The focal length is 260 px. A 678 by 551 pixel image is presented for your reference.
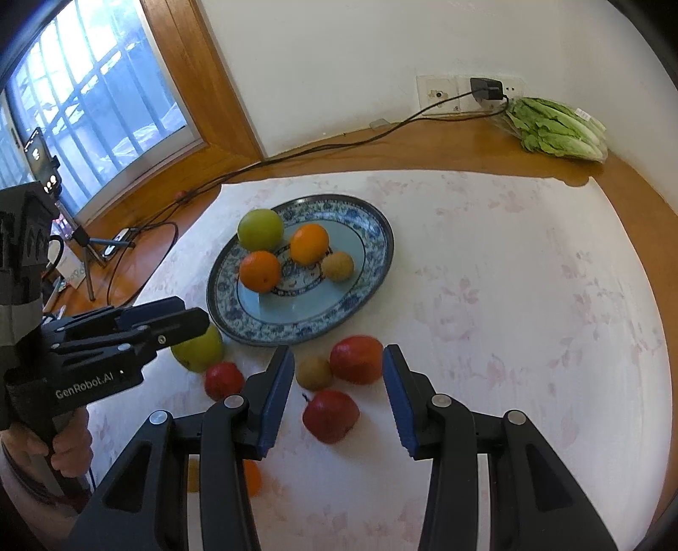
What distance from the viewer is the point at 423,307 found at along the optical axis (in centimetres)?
18.1

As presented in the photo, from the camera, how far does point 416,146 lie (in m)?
0.355

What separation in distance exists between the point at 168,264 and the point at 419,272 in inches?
12.57

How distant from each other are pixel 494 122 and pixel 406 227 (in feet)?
1.038

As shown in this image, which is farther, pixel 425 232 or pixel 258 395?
pixel 425 232

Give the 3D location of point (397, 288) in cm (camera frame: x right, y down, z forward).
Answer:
(4.4, 0.3, 19.7)

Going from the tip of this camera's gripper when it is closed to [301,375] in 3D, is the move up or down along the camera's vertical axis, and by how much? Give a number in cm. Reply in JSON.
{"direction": "down", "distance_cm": 2.0}

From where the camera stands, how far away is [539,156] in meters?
0.278

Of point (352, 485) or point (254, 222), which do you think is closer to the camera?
point (352, 485)

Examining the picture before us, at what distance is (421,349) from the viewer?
163mm

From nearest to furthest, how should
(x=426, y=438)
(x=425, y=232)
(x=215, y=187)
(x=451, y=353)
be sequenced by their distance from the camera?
(x=426, y=438)
(x=451, y=353)
(x=425, y=232)
(x=215, y=187)

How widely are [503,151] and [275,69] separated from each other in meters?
0.405

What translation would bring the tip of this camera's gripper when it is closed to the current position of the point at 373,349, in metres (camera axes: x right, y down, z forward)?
(0.018, 0.000, 0.016)

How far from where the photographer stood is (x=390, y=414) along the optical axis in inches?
5.60

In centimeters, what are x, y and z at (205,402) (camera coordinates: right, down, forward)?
(-10.6, 9.2, 17.2)

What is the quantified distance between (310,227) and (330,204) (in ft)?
0.208

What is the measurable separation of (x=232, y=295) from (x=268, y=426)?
0.178 meters

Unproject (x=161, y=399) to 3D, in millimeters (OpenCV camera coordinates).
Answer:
(-162, 104, 181)

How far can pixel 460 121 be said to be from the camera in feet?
1.275

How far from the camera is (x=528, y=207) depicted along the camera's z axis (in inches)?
8.34

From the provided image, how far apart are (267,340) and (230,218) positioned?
0.229 meters

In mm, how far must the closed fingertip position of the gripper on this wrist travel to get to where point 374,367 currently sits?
24

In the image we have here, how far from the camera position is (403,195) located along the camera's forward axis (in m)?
0.271

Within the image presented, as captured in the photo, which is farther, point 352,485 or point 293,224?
point 293,224

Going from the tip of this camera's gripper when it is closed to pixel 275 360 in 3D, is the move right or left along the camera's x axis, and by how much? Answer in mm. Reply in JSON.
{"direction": "left", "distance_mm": 27}

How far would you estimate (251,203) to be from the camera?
345mm

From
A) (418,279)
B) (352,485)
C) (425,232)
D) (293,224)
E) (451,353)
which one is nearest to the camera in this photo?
(352,485)
